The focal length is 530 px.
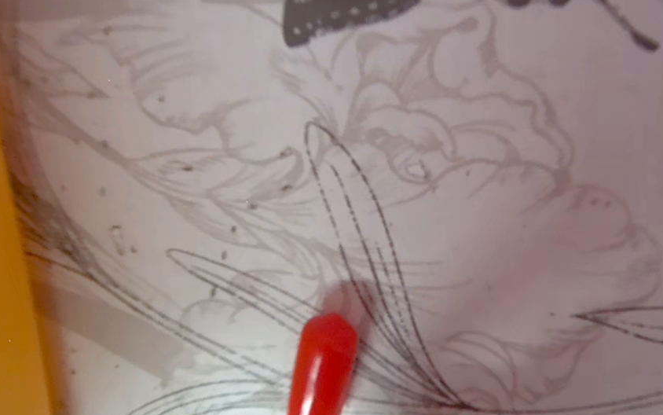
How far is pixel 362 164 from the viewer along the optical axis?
10.5cm

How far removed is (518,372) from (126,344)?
8.9cm

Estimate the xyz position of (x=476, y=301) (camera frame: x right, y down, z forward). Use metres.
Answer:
(0.029, 0.018, 0.103)

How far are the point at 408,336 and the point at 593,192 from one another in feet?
0.148

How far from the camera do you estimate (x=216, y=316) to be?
12.0 centimetres

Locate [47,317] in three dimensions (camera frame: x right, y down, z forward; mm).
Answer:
(-67, 25, 133)

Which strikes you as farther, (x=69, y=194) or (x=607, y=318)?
(x=69, y=194)

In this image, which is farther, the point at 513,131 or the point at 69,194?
the point at 69,194

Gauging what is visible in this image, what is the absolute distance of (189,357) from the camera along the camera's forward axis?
0.124m

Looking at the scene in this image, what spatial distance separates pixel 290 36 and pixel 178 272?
53mm

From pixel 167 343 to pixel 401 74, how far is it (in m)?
0.077

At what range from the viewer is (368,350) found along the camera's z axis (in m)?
0.112

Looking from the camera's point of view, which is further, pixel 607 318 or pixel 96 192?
pixel 96 192

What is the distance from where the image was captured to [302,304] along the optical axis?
114 millimetres

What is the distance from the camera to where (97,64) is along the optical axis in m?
0.117

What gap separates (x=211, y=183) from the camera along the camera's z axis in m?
0.115

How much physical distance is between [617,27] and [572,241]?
0.119 feet

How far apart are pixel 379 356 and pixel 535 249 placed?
0.039 m

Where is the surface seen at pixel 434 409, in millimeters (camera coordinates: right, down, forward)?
(22, 40, 110)

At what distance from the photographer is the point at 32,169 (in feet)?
0.414

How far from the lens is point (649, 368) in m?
0.096
